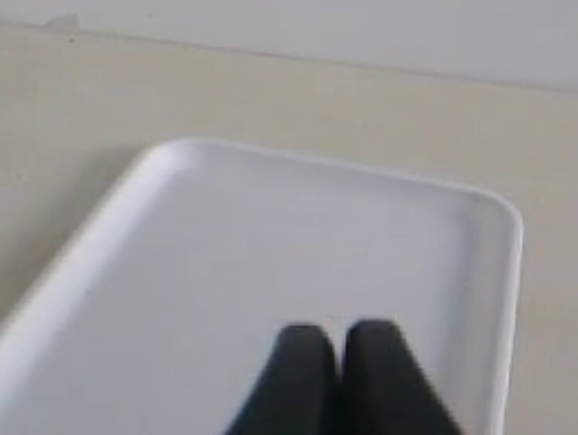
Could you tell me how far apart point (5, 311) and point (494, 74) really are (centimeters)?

Approx. 35.2 centimetres.

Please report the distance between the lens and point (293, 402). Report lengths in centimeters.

Approx. 9.8 centimetres.

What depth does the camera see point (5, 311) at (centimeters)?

Approx. 47.0 centimetres.

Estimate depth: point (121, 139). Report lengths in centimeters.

Approx. 59.8 centimetres.

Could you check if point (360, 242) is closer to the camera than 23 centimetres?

No.

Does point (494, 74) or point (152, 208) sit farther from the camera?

Point (494, 74).

